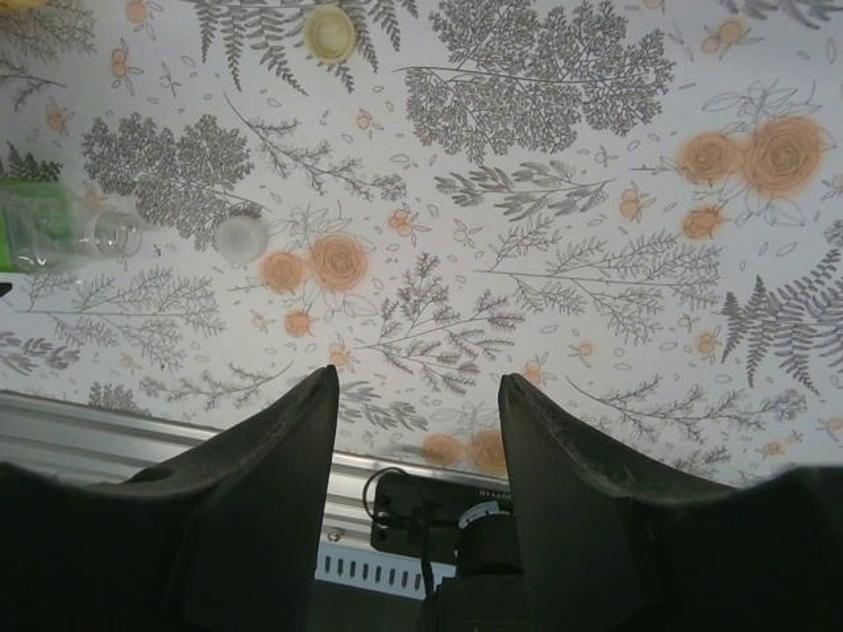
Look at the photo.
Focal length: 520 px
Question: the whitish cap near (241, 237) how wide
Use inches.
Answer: 1.3 in.

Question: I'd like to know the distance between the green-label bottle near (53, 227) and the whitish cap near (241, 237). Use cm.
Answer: 12.3 cm.

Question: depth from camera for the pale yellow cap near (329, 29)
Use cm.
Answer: 31.1 cm.

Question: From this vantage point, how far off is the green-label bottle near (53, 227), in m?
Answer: 0.343 m.

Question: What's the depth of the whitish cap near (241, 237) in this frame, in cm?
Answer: 35.6 cm.

